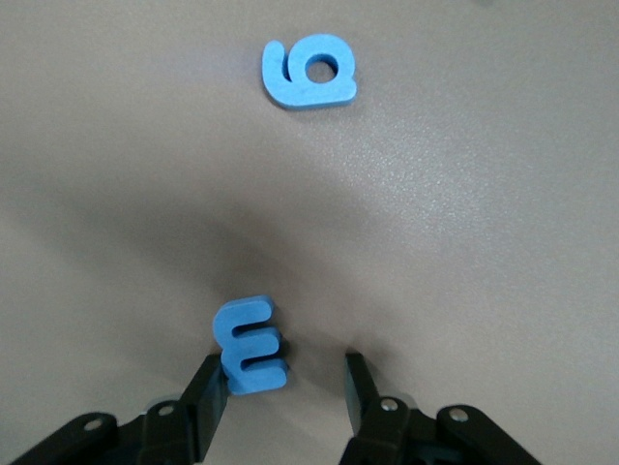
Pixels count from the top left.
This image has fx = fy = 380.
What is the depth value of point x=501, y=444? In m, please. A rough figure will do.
Looks like 0.09 metres.
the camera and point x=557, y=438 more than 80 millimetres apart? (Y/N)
Y
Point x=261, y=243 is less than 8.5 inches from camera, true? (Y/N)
Y
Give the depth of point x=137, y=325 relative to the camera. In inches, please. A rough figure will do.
It's roughly 6 inches from the lens.
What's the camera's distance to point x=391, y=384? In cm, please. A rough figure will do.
Looks like 15 centimetres.
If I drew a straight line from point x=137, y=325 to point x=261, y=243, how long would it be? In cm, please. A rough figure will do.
It's about 6 centimetres.
